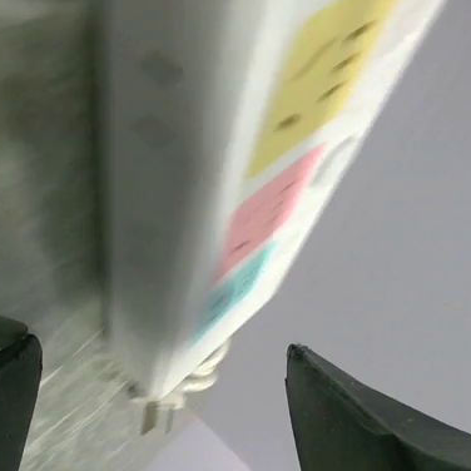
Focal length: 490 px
**fingers to the socket at x=172, y=178 how far
I need it in cm. No need to be exact.**
7 centimeters

